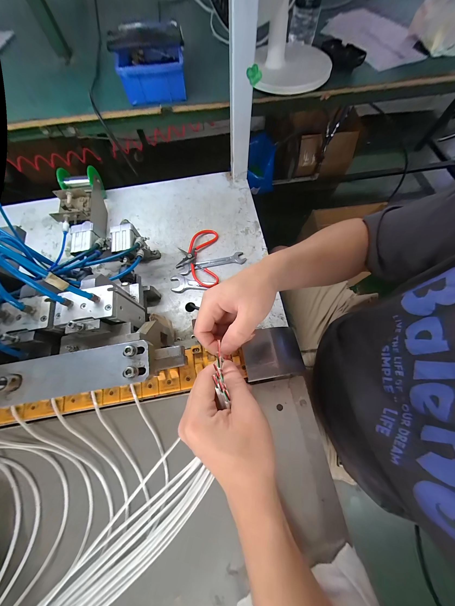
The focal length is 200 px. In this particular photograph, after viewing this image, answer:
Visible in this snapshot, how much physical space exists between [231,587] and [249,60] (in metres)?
0.719

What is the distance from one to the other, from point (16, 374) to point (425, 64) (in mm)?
1221

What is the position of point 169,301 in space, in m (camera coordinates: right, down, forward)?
(-0.130, -0.004, 0.441)

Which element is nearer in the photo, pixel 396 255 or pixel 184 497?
pixel 184 497

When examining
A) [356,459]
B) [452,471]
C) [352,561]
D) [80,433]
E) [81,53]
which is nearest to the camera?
[452,471]

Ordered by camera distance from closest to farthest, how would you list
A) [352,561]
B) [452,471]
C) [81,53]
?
[452,471]
[352,561]
[81,53]

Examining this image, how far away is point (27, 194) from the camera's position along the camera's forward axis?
55.99 inches

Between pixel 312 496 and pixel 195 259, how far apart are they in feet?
1.433

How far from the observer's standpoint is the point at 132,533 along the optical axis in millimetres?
210

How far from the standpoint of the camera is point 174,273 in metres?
0.460

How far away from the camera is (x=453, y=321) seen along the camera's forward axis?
18.8 cm

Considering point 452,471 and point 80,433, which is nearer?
point 452,471

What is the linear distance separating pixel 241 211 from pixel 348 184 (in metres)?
1.513

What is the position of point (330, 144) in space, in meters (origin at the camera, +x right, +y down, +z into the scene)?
(0.708, -1.086, 1.339)

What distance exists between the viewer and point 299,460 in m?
0.229

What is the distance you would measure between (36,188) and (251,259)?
6.993 ft

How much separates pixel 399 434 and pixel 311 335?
0.956ft

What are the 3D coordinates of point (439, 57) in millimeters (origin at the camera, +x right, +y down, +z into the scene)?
(640, -742, 591)

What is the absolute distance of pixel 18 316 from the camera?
240mm

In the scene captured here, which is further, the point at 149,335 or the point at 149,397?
the point at 149,397

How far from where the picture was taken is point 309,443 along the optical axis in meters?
0.235

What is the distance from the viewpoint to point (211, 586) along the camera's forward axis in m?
0.201

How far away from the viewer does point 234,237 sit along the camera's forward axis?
488mm
